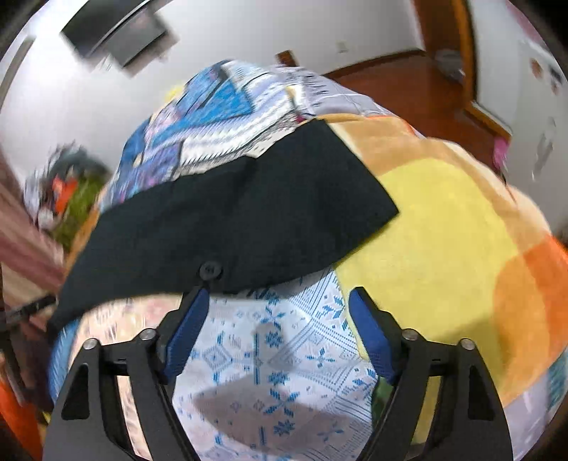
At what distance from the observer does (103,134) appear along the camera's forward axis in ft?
3.88

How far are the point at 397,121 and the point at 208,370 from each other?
366 millimetres

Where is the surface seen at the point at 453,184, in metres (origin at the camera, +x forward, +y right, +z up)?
(0.128, 0.139, 0.040)

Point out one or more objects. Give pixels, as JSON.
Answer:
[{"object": "dark button", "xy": [210, 270]}]

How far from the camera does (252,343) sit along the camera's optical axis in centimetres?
15.3

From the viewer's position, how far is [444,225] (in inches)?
4.74

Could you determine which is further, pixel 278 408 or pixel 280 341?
pixel 280 341

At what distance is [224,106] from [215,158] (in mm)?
211

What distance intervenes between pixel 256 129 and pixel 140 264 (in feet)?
0.98

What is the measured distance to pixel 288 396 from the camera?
11.8 centimetres

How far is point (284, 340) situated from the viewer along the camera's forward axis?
154 mm

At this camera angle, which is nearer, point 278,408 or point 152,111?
point 278,408

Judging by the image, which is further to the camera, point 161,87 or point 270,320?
point 161,87

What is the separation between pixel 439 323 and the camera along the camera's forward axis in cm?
9.9

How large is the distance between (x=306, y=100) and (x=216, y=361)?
1.400 ft

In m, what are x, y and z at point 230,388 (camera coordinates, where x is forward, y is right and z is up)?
(0.125, -0.033, -0.107)

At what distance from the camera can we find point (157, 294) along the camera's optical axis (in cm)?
16.2

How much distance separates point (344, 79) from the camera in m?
1.36
